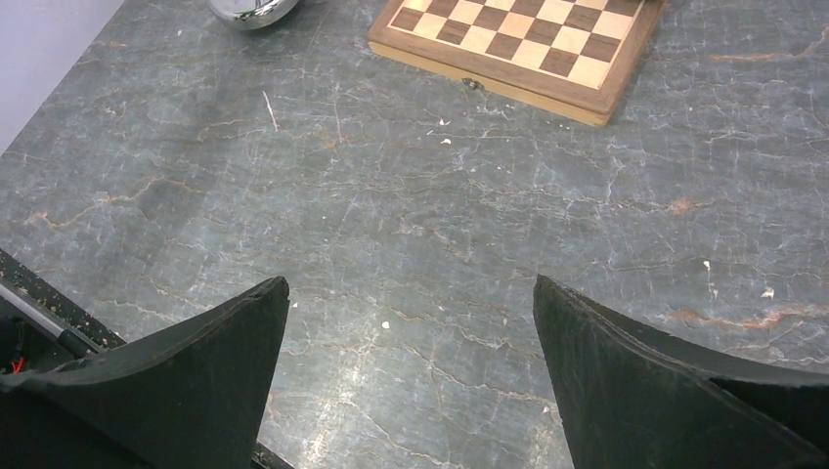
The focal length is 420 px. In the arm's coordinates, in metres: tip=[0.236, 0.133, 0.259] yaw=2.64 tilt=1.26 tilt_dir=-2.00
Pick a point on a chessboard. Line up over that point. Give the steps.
Chessboard: pixel (547, 53)
Where the gripper would land: (472, 354)
Offset right in the picture: about 0.096 m
Offset up in the picture: about 0.295 m
Picture right, in the arm's axes = (cos(yaw), sin(yaw)) = (cos(2.64), sin(2.64)) = (-0.877, 0.481)
Picture up, in the arm's axes = (-sin(yaw), cos(yaw)) = (-0.481, -0.877)
Move = offset right * picture right + offset up * picture up = 0.096 * (-0.877, 0.481) + 0.295 * (-0.481, -0.877) = (-0.226, -0.213) m
Goal = tip + move = (0.236, 0.133) + (-0.226, -0.213) = (0.010, -0.080) m
Length of the move = sqrt((-0.226)^2 + (-0.213)^2) = 0.311 m
Lined up already (within 0.02 m)? 0.311 >= 0.02, so no
